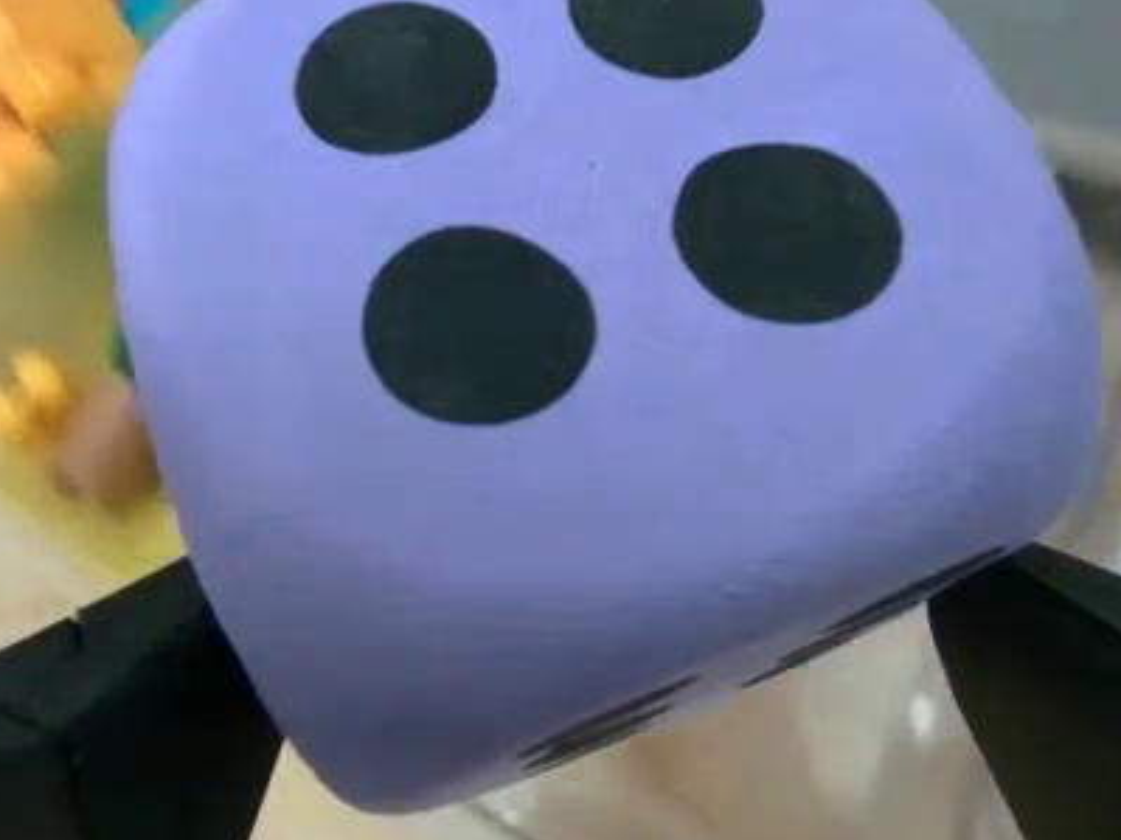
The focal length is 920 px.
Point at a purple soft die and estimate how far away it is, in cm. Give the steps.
Location: (611, 321)
Edges: (160, 452), (1022, 118)
Apparent size = √((1022 − 160)² + (452 − 118)²) = 924 px
Physical size ≈ 7.4 cm
Depth = focal length × physical size ÷ apparent size = 920 × 7.4 ÷ 924 = 7.4 cm
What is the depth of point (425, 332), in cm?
6.8
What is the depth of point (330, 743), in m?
0.067
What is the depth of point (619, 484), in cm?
6.5
